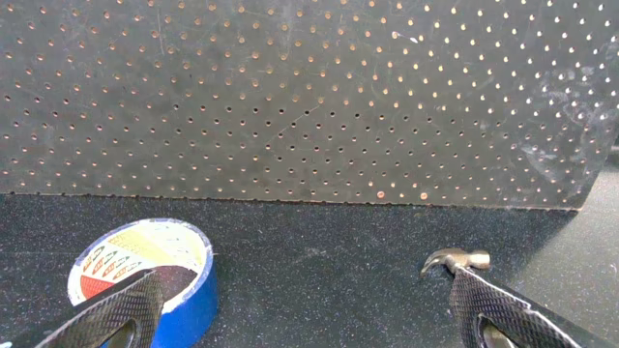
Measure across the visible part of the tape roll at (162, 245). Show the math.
Actual size ≈ 9.7 cm
Opposite edges: (92, 243), (216, 309)
Size in pixels = √((216 − 92)² + (309 − 243)²) = 140 px
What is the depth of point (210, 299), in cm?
21.7
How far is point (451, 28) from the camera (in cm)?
28.6
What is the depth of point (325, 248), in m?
0.29
